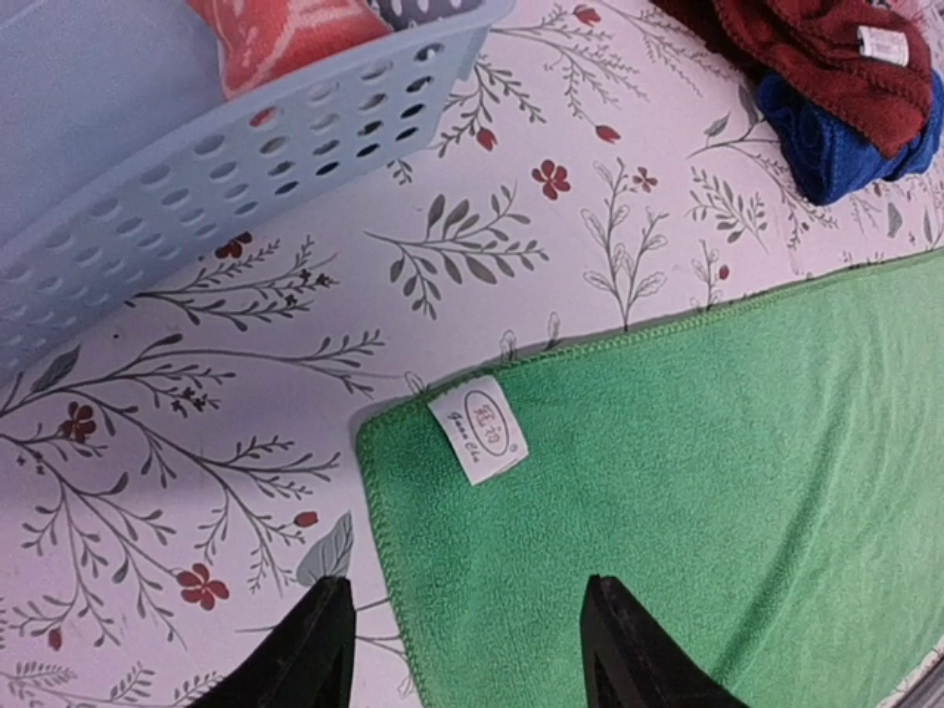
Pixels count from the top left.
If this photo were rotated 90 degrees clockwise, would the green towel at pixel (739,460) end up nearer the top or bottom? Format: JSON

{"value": "bottom"}

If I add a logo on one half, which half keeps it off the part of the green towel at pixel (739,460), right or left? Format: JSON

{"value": "left"}

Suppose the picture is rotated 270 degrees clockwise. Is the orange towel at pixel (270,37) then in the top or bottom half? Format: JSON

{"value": "bottom"}

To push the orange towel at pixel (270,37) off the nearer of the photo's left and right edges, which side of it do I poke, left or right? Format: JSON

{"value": "right"}

